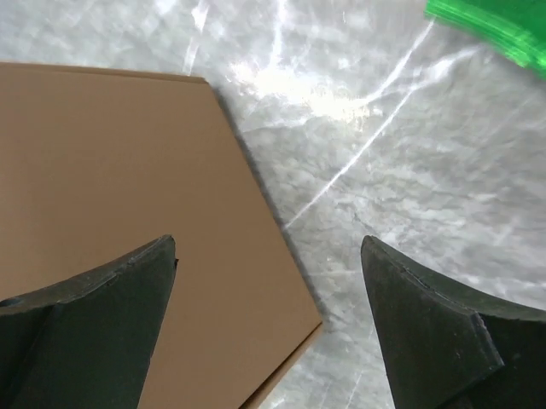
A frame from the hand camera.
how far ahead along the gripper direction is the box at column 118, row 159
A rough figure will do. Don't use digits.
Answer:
eight centimetres
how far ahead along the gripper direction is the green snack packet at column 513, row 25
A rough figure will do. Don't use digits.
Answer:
twelve centimetres
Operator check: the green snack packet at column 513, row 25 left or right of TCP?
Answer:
right
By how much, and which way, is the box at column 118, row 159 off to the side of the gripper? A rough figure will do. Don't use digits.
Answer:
ten centimetres left
